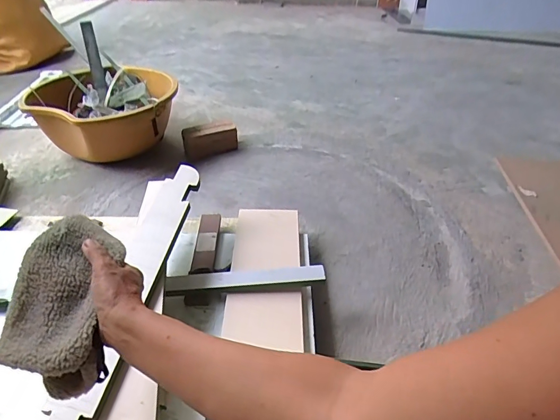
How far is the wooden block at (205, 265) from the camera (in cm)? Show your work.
Opposite edges: (209, 214), (196, 306)
Physical size ≈ 18.8 cm
Size in the image = √((209 - 196)² + (306 - 214)²) = 93 px
Focal length ≈ 410 px
Depth = focal length · physical size / size in the image = 410 · 18.8 / 93 = 82.9 cm
